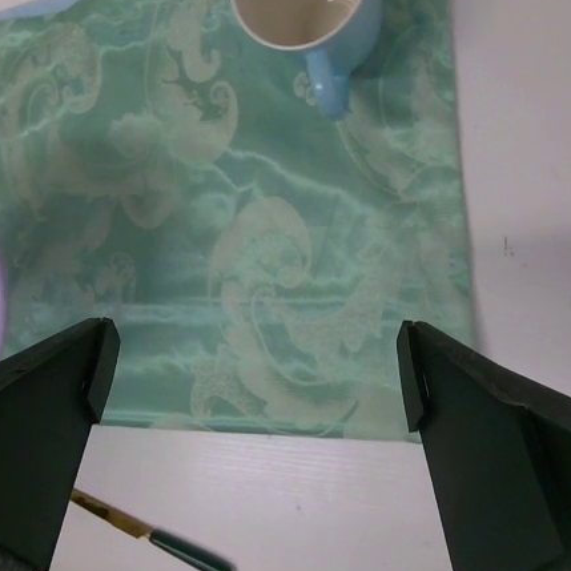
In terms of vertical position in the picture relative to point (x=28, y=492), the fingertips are further up.
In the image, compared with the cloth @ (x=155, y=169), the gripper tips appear lower.
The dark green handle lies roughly 382 mm from the fingertips.
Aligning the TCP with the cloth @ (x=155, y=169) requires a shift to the left.
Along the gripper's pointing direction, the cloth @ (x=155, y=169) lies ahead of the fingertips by 259 mm.
